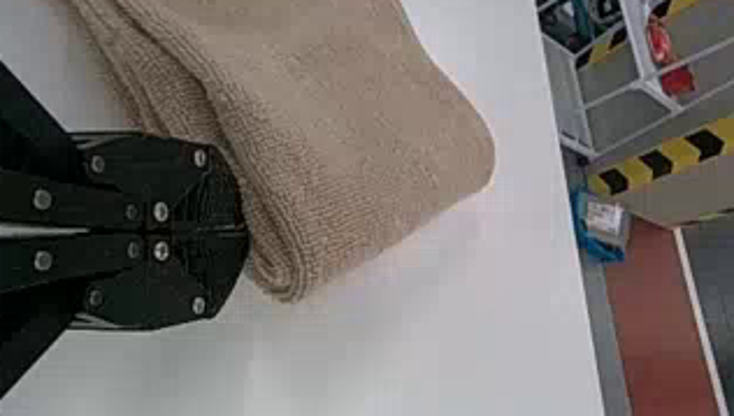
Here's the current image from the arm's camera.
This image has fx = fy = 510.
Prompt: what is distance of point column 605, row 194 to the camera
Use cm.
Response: It's roughly 211.7 centimetres from the lens.

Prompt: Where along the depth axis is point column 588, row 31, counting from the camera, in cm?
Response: Maybe 236.1 centimetres.

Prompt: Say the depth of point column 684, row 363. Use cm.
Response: Maybe 216.8 centimetres.

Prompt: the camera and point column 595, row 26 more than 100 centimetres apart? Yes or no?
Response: yes

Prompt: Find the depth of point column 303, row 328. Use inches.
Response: Its depth is about 9.7 inches.

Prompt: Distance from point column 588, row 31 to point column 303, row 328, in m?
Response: ~2.553 metres

